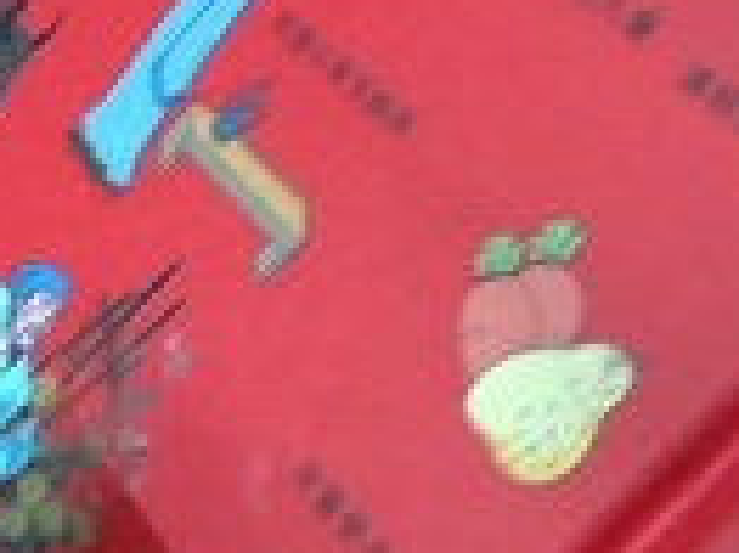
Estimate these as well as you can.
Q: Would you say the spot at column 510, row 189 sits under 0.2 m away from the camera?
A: Yes
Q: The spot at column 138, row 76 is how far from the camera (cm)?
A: Somewhere near 10.4 cm.
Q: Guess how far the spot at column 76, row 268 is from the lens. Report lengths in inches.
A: The depth is 3.9 in.
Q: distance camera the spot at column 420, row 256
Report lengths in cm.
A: Looks like 8.5 cm.
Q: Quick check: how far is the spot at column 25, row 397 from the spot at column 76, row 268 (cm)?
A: I get 1.1 cm.
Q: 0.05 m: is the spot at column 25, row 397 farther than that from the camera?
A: Yes
